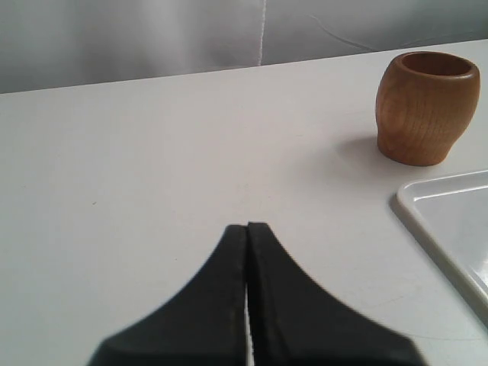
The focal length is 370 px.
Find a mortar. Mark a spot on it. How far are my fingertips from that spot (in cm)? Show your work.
Where the fingertips would meet: at (247, 266), depth ≈ 12.0 cm
Mortar: at (426, 107), depth ≈ 35.3 cm
Ahead = object depth - fingertip depth = 35.3 - 12.0 = 23.3 cm
Right of the fingertips ≈ 17.0 cm
Down from the fingertips ≈ -8.7 cm
Total distance = sqrt(ahead^2 + right^2 + down^2) = sqrt(23.3^2 + 17.0^2 + (-8.7)^2) = 30.1 cm
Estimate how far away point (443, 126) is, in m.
0.360
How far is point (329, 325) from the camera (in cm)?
6.2
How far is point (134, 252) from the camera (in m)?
0.359
